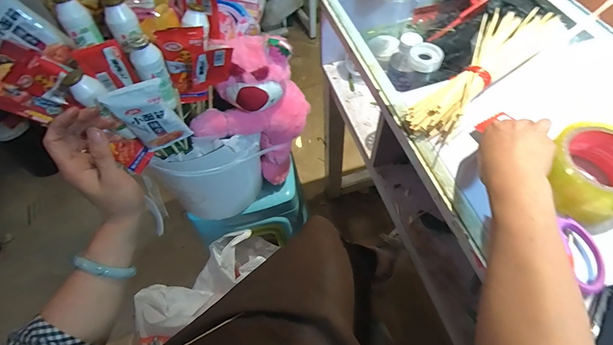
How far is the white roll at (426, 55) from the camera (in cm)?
50.4
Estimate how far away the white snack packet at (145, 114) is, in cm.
45.0
